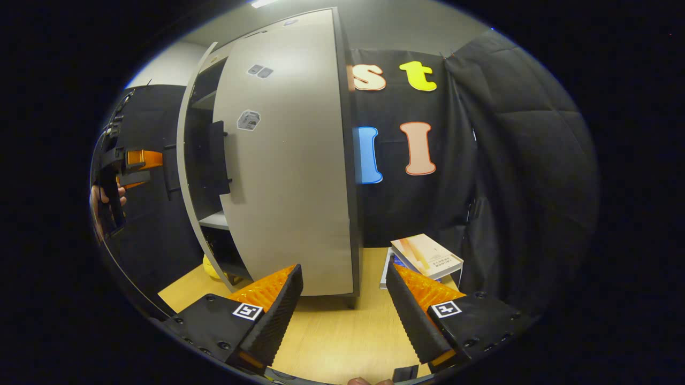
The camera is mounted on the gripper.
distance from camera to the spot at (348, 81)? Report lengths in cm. 24.0
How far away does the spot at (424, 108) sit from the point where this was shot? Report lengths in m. 0.683
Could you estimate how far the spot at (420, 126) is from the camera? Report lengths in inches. 27.8
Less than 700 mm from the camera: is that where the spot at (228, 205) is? Yes
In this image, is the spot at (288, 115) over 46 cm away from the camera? No
